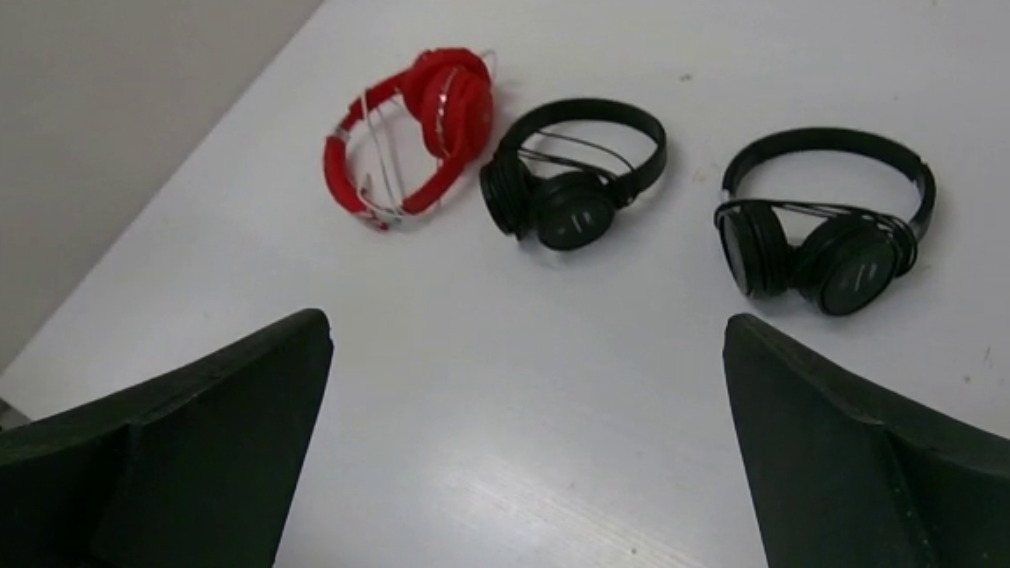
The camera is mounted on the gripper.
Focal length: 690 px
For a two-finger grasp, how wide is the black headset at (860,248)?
~140mm
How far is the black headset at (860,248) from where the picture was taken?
~442mm
